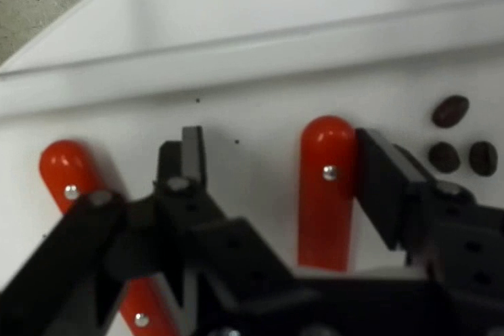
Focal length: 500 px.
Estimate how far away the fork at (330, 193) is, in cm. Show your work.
Real size ≈ 1.8 cm
Endpoints: (298, 192), (354, 194)
Size in pixels = √((354 - 298)² + (194 - 192)²) = 56 px
Depth = focal length × real size / size in pixels = 500 × 1.8 / 56 = 16.1 cm
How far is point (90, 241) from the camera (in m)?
0.103
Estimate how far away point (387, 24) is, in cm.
13.5
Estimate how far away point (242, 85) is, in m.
0.161
